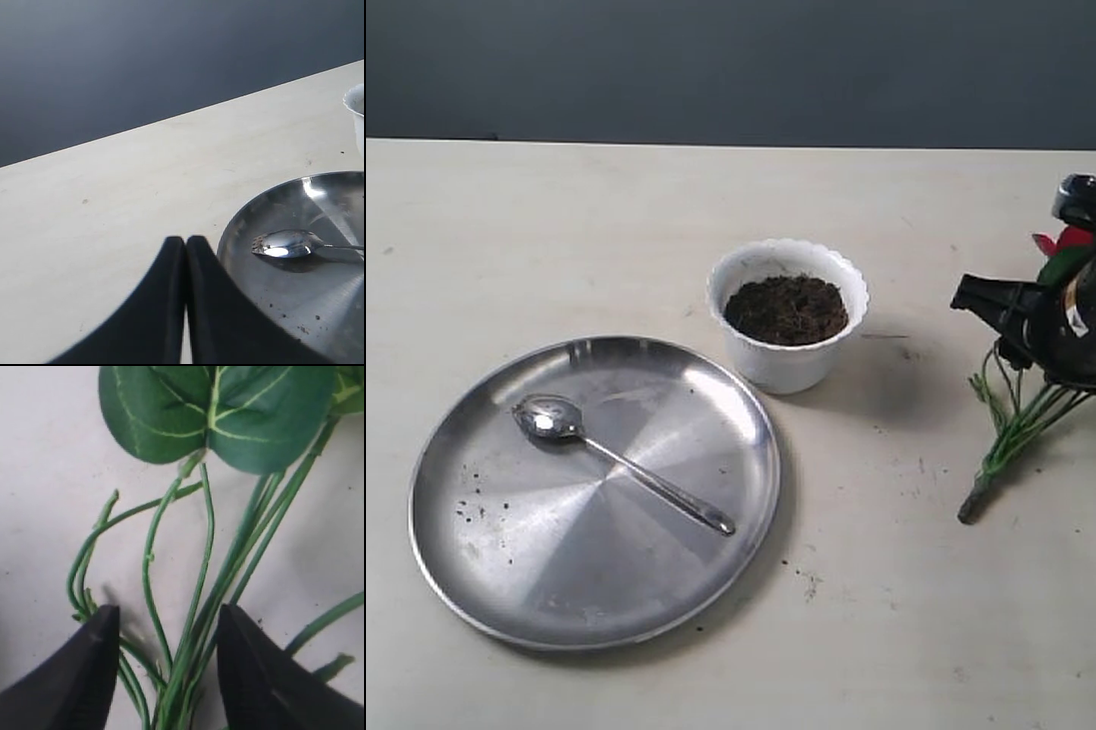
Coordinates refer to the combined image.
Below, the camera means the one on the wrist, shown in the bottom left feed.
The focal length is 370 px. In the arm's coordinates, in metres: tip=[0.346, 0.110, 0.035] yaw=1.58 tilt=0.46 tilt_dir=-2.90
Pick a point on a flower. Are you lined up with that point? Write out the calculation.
Flower: at (197, 594)
Going straight down, the gripper lands at: (182, 611)
Offset right in the picture ≈ 0.007 m
Offset up in the picture ≈ 0.008 m
Picture right, in the arm's axes = (cos(yaw), sin(yaw)) = (cos(1.58), sin(1.58)) = (-0.009, 1.000)
Picture up, in the arm's axes = (-sin(yaw), cos(yaw)) = (-1.000, -0.009)
Move = offset right * picture right + offset up * picture up = 0.007 * (-0.009, 1.000) + 0.008 * (-1.000, -0.009) = (-0.008, 0.007) m
Target = tip + move = (0.346, 0.110) + (-0.008, 0.007) = (0.338, 0.117) m
Length of the move = sqrt((-0.008)^2 + 0.007^2) = 0.011 m
Lined up (within 0.02 m)? 0.011 < 0.02, so yes
